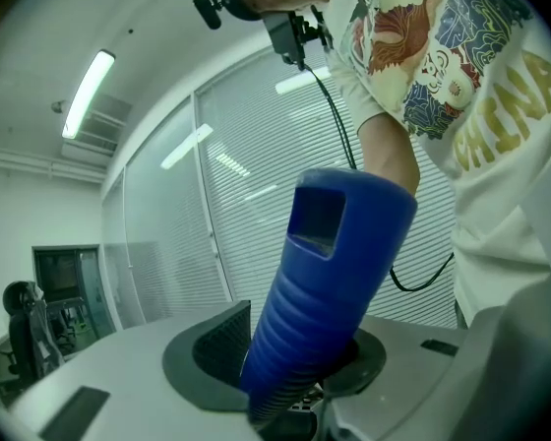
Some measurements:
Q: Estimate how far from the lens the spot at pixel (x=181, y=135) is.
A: 929 millimetres
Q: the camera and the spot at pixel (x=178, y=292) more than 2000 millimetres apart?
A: no
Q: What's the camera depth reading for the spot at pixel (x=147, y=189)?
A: 1033 millimetres
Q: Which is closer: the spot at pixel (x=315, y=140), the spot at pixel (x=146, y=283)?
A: the spot at pixel (x=315, y=140)
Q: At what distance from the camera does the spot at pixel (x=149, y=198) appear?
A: 1010 millimetres
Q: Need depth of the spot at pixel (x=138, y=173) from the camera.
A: 1124 millimetres
